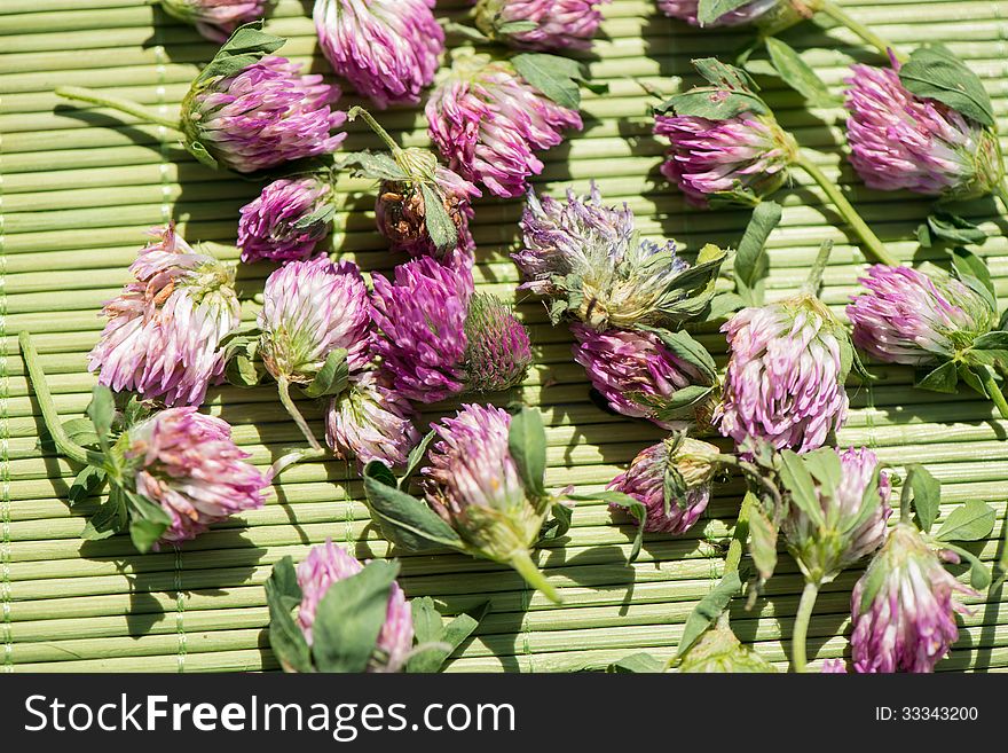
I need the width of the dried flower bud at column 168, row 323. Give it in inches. Somewhere near 1.1 inches.
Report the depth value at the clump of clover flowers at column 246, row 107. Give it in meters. Somewhere near 0.246 meters.
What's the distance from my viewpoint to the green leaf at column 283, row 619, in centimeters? Around 23.3 centimeters.
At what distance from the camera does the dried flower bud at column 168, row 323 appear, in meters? I'd estimate 0.244 meters.
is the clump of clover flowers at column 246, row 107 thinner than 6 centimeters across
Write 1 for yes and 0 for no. 1
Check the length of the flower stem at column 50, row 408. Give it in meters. around 0.026 meters
